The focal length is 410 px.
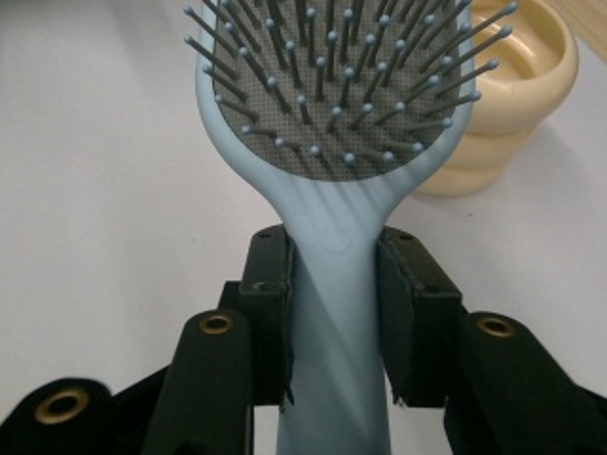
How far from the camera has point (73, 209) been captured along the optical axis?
269mm

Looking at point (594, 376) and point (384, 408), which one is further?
point (594, 376)

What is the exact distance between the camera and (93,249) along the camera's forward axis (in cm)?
25.8

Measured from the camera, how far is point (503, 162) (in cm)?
26.0

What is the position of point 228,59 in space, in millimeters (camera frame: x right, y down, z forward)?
(-17, -38, 91)

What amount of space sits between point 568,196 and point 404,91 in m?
0.267

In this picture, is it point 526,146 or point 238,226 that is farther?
point 526,146

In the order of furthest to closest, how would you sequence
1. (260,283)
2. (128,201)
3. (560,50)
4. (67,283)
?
(128,201)
(67,283)
(560,50)
(260,283)

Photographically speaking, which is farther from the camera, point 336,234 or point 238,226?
point 238,226

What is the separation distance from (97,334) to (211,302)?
2.69 inches

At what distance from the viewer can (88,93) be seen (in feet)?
1.019

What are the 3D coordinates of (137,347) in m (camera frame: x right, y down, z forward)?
(-0.096, 0.070, 0.235)

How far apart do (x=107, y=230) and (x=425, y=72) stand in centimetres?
23.7

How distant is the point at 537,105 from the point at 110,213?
25.9 centimetres

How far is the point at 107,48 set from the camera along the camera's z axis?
332 millimetres

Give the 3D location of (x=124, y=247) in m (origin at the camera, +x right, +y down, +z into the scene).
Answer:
(-0.115, 0.013, 0.260)

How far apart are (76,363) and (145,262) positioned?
0.068m

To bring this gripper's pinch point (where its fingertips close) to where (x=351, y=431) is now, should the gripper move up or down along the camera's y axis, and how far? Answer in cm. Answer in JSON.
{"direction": "down", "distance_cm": 3.3}

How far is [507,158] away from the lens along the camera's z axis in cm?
25.4

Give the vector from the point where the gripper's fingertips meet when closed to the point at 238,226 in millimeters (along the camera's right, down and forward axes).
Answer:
(-48, -9, 159)

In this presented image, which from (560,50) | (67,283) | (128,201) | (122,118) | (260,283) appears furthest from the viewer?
(122,118)

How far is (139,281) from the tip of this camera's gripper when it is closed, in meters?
0.177

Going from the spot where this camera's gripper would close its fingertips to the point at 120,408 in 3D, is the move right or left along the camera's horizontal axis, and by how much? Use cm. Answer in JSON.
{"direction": "left", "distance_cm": 3.2}

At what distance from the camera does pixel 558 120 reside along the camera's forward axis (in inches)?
12.89

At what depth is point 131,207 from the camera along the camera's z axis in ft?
0.894

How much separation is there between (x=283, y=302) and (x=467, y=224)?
0.787ft

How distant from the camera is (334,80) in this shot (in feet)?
0.293
